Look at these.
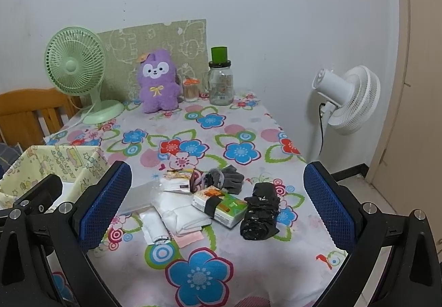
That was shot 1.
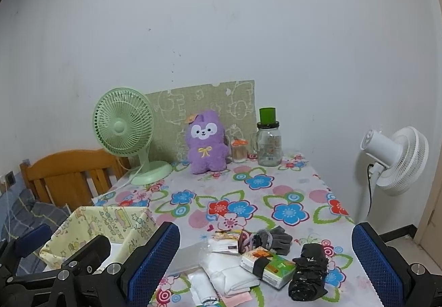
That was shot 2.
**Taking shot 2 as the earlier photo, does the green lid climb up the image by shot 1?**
Yes.

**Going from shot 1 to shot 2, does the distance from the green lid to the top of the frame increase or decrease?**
Increase.

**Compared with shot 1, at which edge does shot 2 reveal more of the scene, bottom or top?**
Top.

